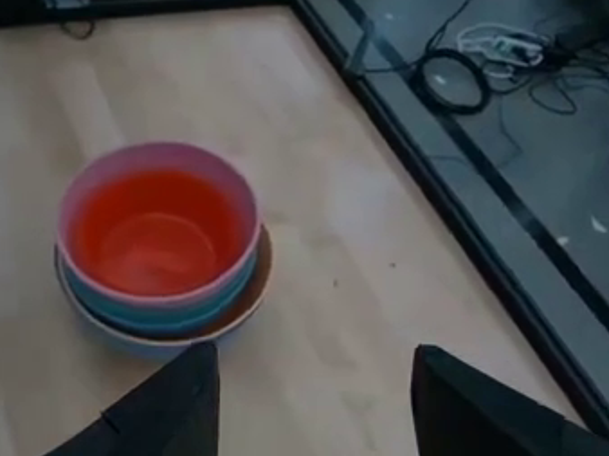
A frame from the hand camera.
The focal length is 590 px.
### hmm, the pink bowl at (150, 157)... left of my hand or right?
left

### Does reaching the top bowl at (159, 231) mean moving the hand left or right?
left

### Tell me how much farther the gripper must advance to line up with the pink bowl at (150, 157).
377mm

### What forward advance puts the fingertips level with the blue bowl at (150, 321)?
282mm

### Give me the depth of the top bowl at (159, 231).
496mm

### Would lining up on the blue bowl at (150, 321) mean heading right? True or false?
false

